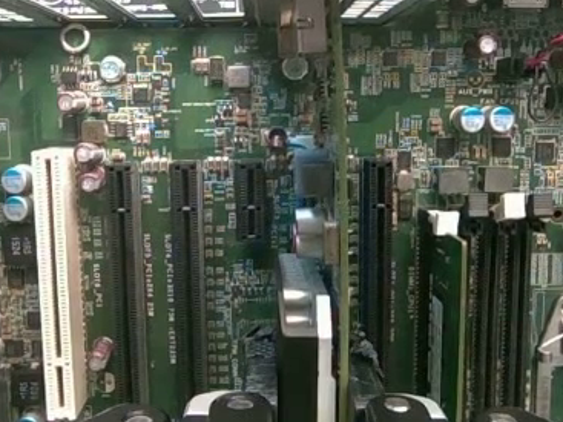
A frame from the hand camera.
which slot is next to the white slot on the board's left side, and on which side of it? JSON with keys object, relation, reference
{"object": "black slot", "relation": "right of", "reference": "white slot"}
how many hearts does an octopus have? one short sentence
An octopus has three hearts.
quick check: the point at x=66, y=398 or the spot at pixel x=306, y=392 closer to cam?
The spot at pixel x=306, y=392 sits closer.
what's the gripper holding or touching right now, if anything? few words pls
Nothing clearly visible in its grip
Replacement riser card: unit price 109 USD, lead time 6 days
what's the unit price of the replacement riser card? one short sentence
The replacement riser card costs 109 USD per unit.
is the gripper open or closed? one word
Open
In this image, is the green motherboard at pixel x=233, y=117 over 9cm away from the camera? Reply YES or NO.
YES.
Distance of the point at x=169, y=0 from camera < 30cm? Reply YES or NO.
YES.
